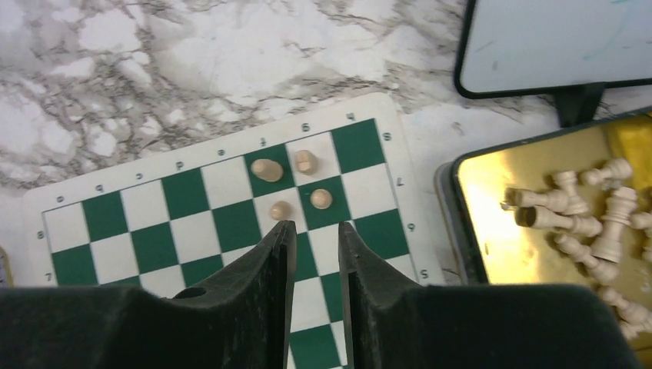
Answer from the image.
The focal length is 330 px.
Seen from the camera, the spot at 574,196 lies at a depth of 9.3 in.
Straight-line distance, the spot at 232,157 to the spot at 387,47: 6.1 in.
Between the spot at 430,268 and the spot at 610,148, the distance is 6.4 in.
By my estimate, the spot at 232,157 is 10.9 in from the camera.
Along the camera's viewing axis, the spot at 430,268 is 10.2 in out.
In this image, the depth of the spot at 68,224 is roughly 11.2 in.
The distance between the camera and the spot at 264,137 comes out to 10.8 in.
